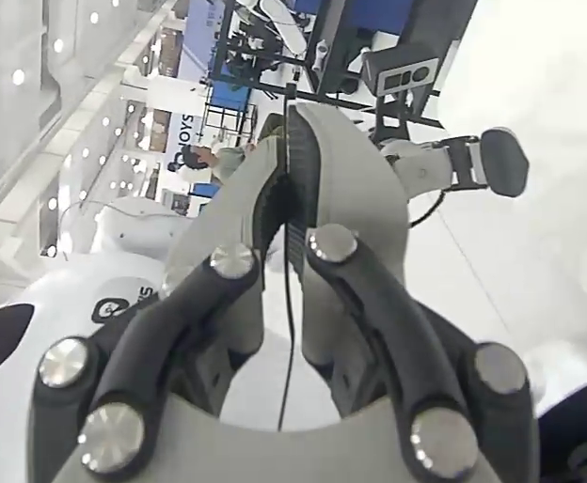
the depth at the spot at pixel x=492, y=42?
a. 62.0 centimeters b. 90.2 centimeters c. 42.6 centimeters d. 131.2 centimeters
a.
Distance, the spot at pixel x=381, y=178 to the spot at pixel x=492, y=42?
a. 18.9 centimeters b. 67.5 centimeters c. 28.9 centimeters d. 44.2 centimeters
b.
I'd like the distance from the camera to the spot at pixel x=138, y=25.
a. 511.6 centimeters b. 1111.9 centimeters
a.
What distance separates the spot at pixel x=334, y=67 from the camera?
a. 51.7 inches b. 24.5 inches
a.
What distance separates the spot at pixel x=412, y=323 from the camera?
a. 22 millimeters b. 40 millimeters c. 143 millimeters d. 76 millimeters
d.
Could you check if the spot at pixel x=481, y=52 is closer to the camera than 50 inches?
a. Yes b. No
a.
